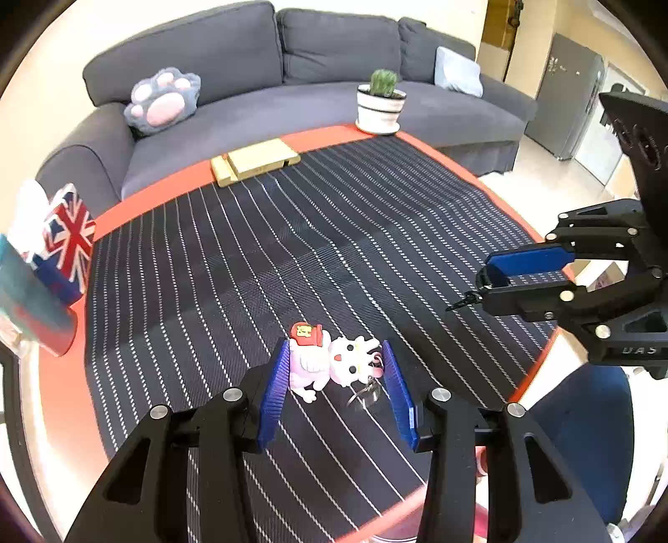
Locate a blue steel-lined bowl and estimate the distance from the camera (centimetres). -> Not found
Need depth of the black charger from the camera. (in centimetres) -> Not found
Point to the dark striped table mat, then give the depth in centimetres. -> [251, 259], 24.9 centimetres
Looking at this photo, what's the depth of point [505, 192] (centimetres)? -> Approximately 123.1 centimetres
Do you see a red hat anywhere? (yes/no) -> Yes
